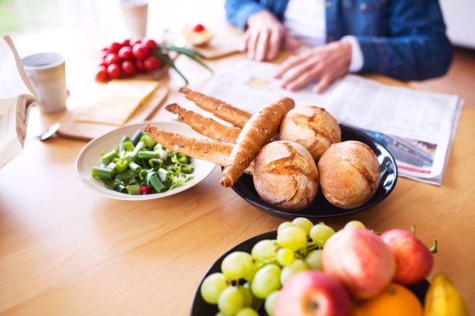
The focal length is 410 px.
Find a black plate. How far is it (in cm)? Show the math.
Location: (321, 201)
Opposite edges: (252, 205), (397, 167)
Size in the image = √((397 − 252)² + (205 − 167)²) = 150 px
Actual size ≈ 21.5 cm
Distance from the camera = focal length × actual size / size in the image = 410 × 21.5 / 150 = 58.8 cm
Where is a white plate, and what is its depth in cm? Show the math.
Location: (114, 139)
Opposite edges: (76, 163), (214, 164)
Size in the image = √((214 − 76)² + (164 − 163)²) = 138 px
Actual size ≈ 22.5 cm
Distance from the camera = focal length × actual size / size in the image = 410 × 22.5 / 138 = 66.8 cm
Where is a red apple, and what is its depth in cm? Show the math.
Location: (359, 261)
Opposite edges: (329, 238), (388, 284)
Size in the image = √((388 − 329)² + (284 − 238)²) = 75 px
Actual size ≈ 7.0 cm
Distance from the camera = focal length × actual size / size in the image = 410 × 7.0 / 75 = 38.3 cm
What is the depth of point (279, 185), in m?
0.548
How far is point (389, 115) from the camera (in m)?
0.854
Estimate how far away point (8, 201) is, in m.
0.628
